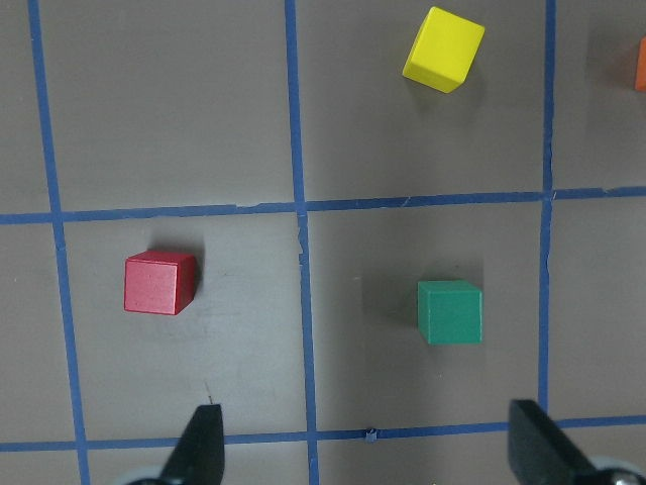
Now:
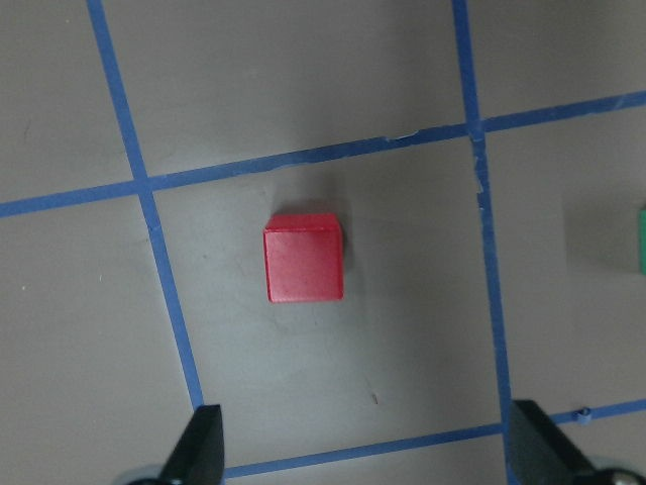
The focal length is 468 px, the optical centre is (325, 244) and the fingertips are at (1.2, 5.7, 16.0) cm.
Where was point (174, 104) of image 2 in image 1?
[87, 163]
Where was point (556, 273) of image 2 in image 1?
[354, 320]
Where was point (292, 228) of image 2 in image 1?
[148, 260]
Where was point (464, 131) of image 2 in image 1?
[292, 208]
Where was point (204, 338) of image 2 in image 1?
[86, 335]
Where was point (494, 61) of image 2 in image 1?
[316, 162]
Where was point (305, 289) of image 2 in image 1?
[151, 304]
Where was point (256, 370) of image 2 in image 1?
[121, 364]
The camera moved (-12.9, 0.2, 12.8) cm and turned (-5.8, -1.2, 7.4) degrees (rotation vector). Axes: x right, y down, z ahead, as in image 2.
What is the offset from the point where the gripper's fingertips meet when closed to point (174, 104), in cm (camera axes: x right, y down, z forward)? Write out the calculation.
Same point in image 1: (87, 163)
Lens distortion: small
Without the rotation = (87, 163) rotated by (5.8, 1.2, -7.4) degrees = (83, 146)
Shift in x = 83 − 174 = -91 px
Pixels from centre = 83 − 325 = -242 px
Depth = (focal length × move right − pixels from centre × move ahead) ÷ shift = (468 × (-12.9) − (-242) × 12.8) ÷ (-91) = (-6037.2 − (-3097.6)) ÷ (-91) = -2939.6 ÷ (-91) = 32.3 cm
Right of the camera = (x − centre x) × depth ÷ focal length = (174 − 325) × 32.3 ÷ 468 = -10.4 cm
Down from the camera = (y − centre y) × depth ÷ focal length = (104 − 244) × 32.3 ÷ 468 = -9.7 cm
From the fingertips = (right, down, depth) − fingertips = (-10.4, -9.7, 32.3) − (1.2, 5.7, 16.0) = (-11.6, -15.4, 16.3) cm
Between the fingers? no
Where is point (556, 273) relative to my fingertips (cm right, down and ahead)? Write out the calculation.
Same point in image 1: (354, 320)
Lens distortion: small
Without the rotation = (354, 320) rotated by (5.8, 1.2, -7.4) degrees = (370, 267)
Shift in x = 370 − 556 = -186 px
Pixels from centre = 370 − 325 = 45 px
Depth = (focal length × move right − pixels from centre × move ahead) ÷ shift = (468 × (-12.9) − 45 × 12.8) ÷ (-186) = (-6037.2 − 576) ÷ (-186) = -6613.2 ÷ (-186) = 35.6 cm
Right of the camera = (x − centre x) × depth ÷ focal length = (556 − 325) × 35.6 ÷ 468 = 17.6 cm
Down from the camera = (y − centre y) × depth ÷ focal length = (273 − 244) × 35.6 ÷ 468 = 2.2 cm
From the fingertips = (right, down, depth) − fingertips = (17.6, 2.2, 35.6) − (1.2, 5.7, 16.0) = (16.4, -3.5, 19.6) cm
Between the fingers? no
